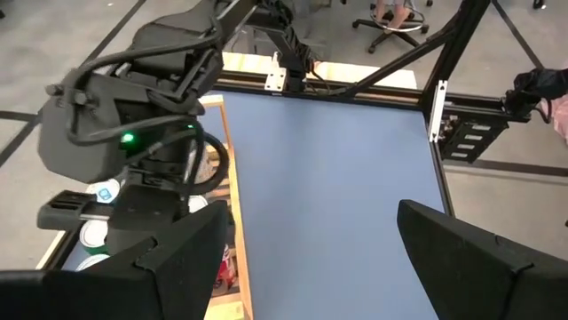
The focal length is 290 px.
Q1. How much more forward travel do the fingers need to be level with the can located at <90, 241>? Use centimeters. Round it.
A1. Only counting the approach direction, the can located at <90, 241> is forward of the fingertip plane by 26 centimeters.

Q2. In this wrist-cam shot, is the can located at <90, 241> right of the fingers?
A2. no

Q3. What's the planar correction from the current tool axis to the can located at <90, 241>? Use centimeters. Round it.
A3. The alignment correction needed for the can located at <90, 241> in gripper coordinates is 30 centimeters left and 20 centimeters down.

